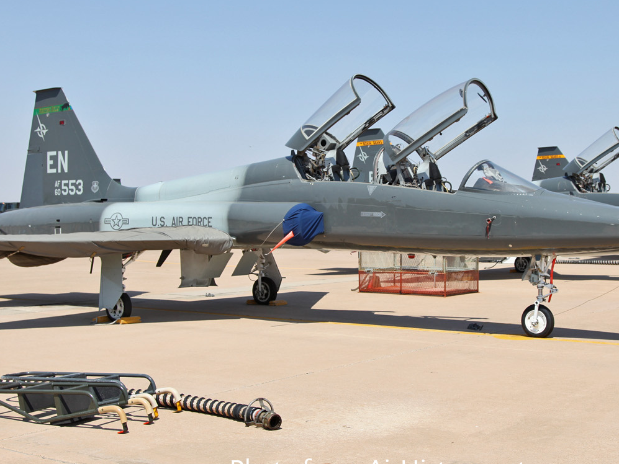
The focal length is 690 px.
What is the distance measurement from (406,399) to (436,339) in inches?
134

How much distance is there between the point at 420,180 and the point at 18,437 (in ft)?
22.9

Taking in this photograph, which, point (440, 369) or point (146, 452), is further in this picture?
point (440, 369)

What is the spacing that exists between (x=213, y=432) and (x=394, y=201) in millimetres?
5808

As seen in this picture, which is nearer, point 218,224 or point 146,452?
point 146,452

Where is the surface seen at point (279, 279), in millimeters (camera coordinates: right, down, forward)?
(-605, 967, 14258)

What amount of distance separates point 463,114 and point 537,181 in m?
13.3

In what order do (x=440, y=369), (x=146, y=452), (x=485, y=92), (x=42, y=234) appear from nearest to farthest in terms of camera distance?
1. (x=146, y=452)
2. (x=440, y=369)
3. (x=485, y=92)
4. (x=42, y=234)

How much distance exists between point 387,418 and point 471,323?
5511 millimetres

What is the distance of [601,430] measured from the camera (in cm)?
500

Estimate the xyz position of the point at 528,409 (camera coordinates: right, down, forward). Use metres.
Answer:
(1.82, 1.49, 5.65)

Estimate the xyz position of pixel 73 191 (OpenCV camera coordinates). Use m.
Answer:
(-4.89, -0.84, 14.99)

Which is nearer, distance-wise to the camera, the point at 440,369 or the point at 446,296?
the point at 440,369

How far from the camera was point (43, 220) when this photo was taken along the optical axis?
14082 mm

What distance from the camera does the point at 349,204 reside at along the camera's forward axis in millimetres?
10892

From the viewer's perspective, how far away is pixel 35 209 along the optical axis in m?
14.5

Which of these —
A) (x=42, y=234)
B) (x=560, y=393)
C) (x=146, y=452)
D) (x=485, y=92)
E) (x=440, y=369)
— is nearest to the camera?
(x=146, y=452)

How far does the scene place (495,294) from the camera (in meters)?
15.4

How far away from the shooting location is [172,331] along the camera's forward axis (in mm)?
10561

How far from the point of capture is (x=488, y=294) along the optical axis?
602 inches

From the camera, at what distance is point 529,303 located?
13483mm

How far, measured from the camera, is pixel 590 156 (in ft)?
65.6

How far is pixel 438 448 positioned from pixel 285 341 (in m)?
4.85
